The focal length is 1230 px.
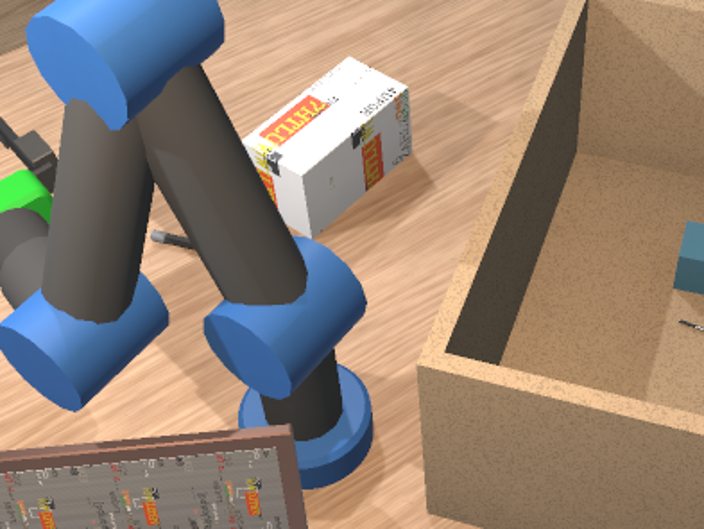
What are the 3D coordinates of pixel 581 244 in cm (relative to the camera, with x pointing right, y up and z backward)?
(18.4, 1.6, -97.5)

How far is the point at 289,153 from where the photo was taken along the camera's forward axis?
38.06 inches

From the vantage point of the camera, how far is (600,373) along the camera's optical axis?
2.923ft

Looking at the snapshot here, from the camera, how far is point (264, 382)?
77.0cm

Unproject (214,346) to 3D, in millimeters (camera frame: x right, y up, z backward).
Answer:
(-85, -52, -781)

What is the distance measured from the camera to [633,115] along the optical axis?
3.252ft

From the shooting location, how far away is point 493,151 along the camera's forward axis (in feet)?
3.467

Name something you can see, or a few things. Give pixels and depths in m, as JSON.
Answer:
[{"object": "box", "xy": [332, 144], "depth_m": 0.970}]

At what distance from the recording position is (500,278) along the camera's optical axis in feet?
2.724

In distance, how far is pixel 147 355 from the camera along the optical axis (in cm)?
94.2

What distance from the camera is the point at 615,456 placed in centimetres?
70.2
